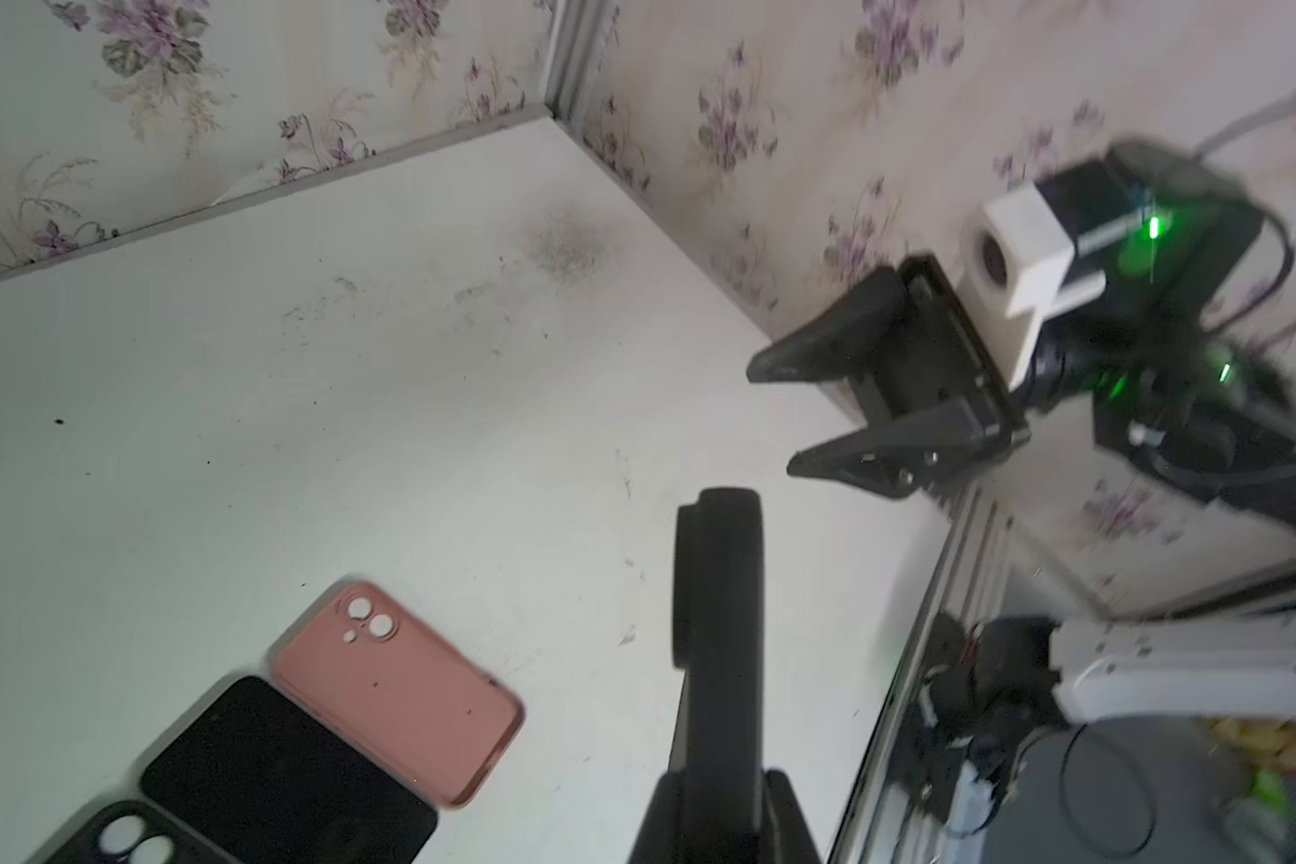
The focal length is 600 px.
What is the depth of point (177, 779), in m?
0.328
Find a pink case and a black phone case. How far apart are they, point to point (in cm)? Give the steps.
Pink case: pixel (393, 690), depth ≈ 39.8 cm
Black phone case: pixel (258, 775), depth ≈ 34.5 cm
Gap across the image ≈ 5.7 cm
Depth gap = 39.8 - 34.5 = 5.3 cm
Distance = √(gap across the image² + depth gap²) = √(5.7² + 5.3²) = 7.8 cm
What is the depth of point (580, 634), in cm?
47.5
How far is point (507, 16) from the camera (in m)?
0.655
